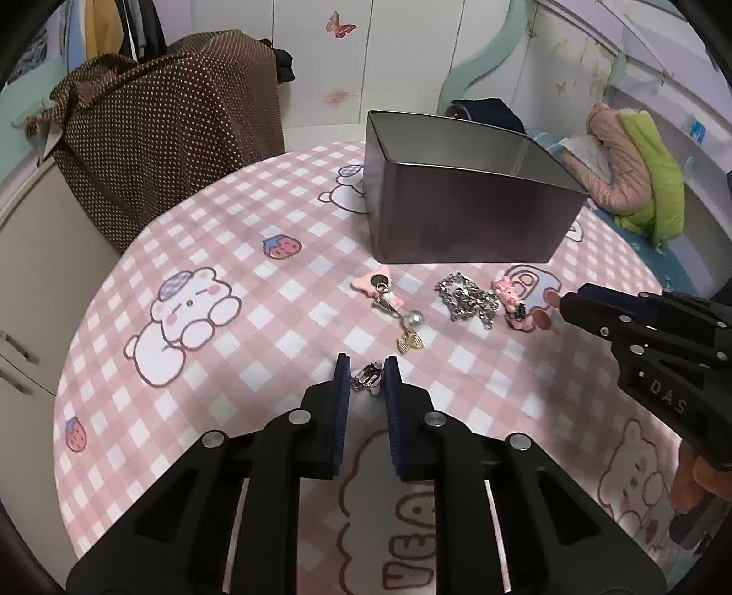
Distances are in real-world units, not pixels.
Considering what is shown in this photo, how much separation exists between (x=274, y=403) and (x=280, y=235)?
11.3 cm

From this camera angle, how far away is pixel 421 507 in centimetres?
9.1

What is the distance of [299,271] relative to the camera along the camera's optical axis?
0.540ft

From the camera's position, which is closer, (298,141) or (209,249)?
(209,249)

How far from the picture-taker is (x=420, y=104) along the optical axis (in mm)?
1096

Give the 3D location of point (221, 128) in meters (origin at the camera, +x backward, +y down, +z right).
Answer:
(-0.405, -0.309, -0.271)

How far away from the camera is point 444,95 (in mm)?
1046

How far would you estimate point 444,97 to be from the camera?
3.454ft

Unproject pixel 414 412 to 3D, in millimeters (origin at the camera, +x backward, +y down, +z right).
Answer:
(-84, 38, 15)

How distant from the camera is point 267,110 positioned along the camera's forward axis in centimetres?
64.8

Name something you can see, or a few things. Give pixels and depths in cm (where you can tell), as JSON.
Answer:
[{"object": "dark metal box", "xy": [462, 220], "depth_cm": 14.8}, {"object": "brown dotted cloth", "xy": [174, 124], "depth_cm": 37.0}, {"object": "silver chain", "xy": [467, 298]}, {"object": "pink cartoon charm", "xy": [513, 298], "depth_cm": 15.6}, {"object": "small silver clip earring", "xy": [367, 380], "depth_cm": 12.6}]

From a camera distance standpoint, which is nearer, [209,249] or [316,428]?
[316,428]

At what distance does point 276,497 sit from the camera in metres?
0.047

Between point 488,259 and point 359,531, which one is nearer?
point 359,531

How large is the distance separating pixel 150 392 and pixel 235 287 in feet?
0.265

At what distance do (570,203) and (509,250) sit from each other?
0.056 m

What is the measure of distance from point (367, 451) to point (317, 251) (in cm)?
12.1

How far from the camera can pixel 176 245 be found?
0.568ft
